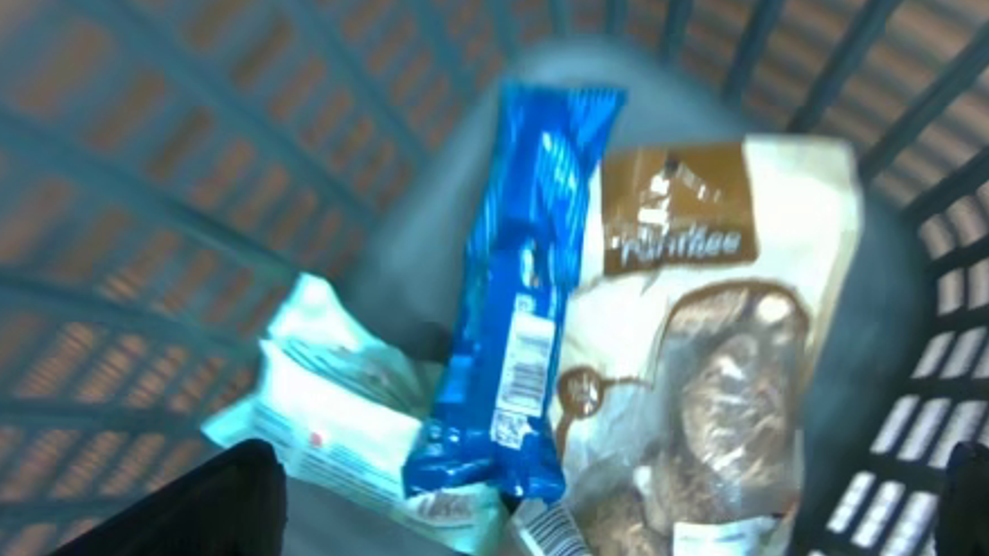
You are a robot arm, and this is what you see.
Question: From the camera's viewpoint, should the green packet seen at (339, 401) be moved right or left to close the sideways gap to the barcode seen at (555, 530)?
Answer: right

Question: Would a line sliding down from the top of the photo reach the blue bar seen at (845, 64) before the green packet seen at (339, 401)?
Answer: yes

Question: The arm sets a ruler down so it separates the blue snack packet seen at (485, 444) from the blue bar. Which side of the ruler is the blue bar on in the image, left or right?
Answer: right

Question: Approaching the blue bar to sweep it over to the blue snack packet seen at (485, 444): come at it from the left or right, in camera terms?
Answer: right

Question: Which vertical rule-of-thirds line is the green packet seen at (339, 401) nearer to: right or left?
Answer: left

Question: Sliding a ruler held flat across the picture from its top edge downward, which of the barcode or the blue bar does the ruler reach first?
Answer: the blue bar

